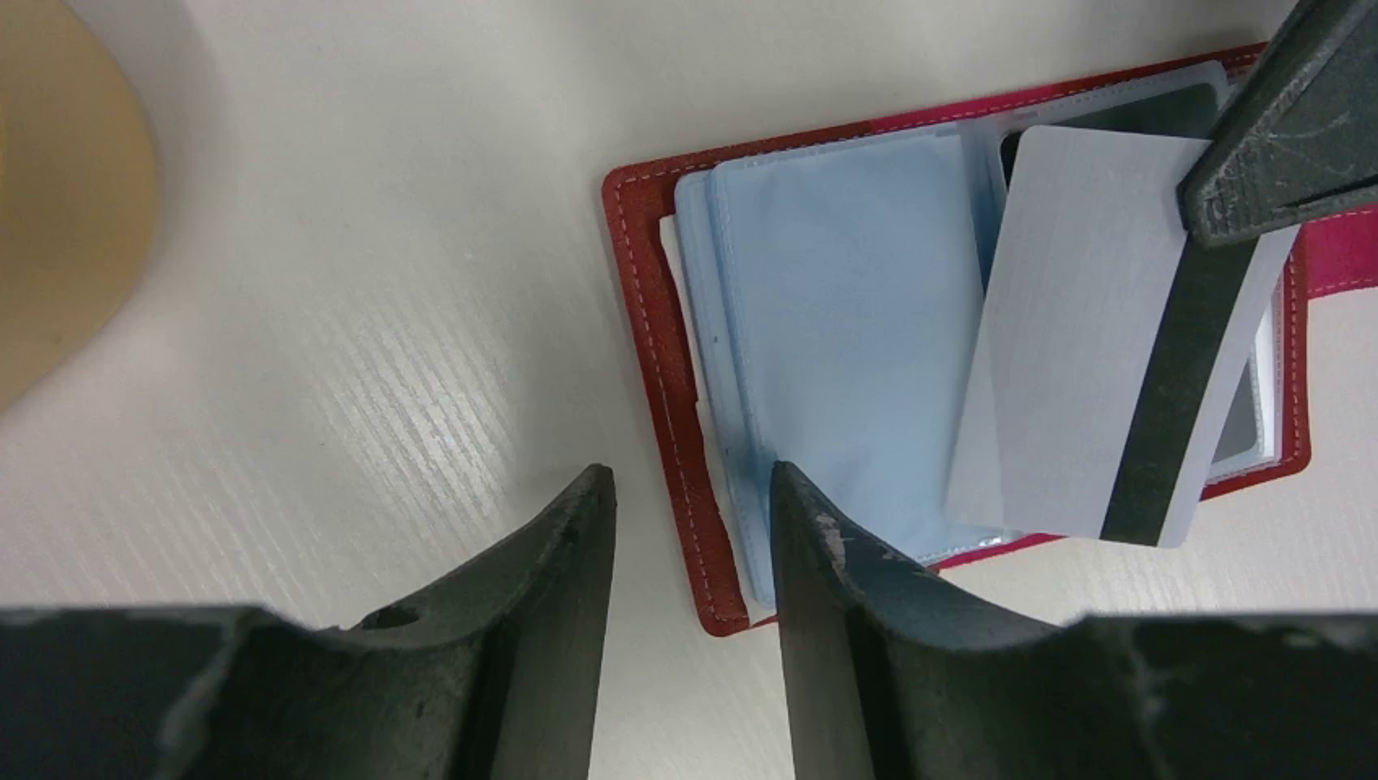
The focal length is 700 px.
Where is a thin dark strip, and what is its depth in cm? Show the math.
Position in the image: (1213, 268)
Edge pixels: (1122, 541), (1220, 247)
Apparent span = sqrt((1220 - 1122)^2 + (541 - 247)^2) = 310 px
True span ≈ 6.5 cm
Depth = focal length * true span / apparent span = 700 * 6.5 / 310 = 14.7 cm
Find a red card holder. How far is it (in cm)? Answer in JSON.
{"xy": [1336, 244], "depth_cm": 16.9}
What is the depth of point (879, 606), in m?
0.075
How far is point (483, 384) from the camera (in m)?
0.145
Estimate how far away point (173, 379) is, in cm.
13.6
